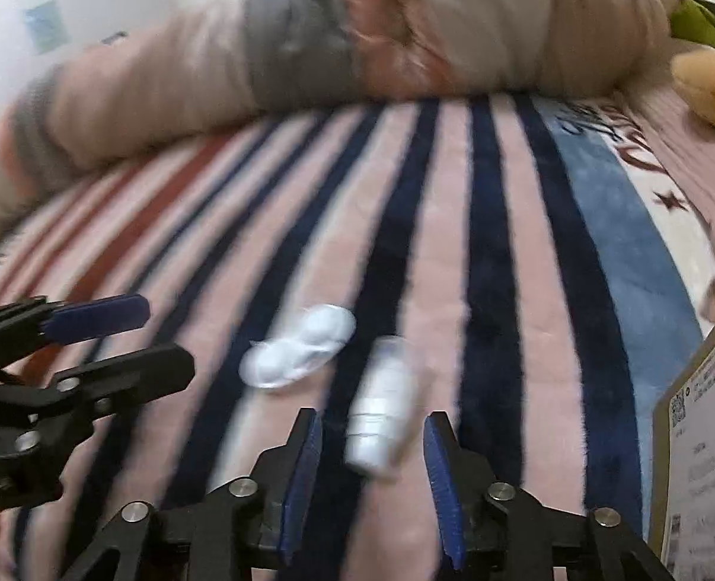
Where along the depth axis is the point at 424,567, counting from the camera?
approximately 0.110 m
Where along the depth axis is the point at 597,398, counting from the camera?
approximately 0.143 m
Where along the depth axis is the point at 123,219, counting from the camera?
approximately 0.374 m
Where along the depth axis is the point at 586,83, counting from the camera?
approximately 0.385 m
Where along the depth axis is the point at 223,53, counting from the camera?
approximately 0.396 m
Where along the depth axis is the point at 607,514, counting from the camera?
approximately 0.057 m
